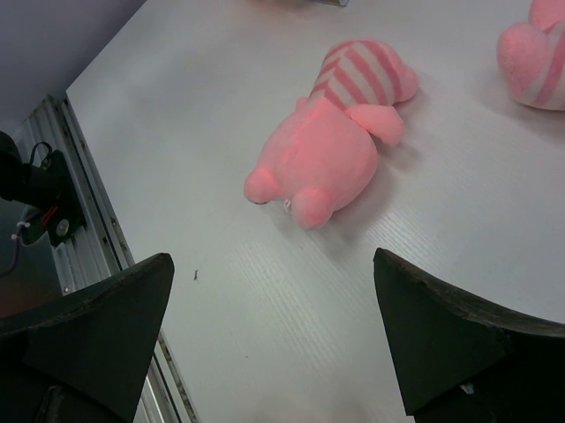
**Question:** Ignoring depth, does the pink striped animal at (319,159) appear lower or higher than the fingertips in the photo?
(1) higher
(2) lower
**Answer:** 1

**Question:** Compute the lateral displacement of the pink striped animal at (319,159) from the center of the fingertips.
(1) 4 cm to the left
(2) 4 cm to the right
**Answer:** 2

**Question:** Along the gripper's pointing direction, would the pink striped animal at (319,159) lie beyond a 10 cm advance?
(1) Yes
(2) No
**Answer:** 1

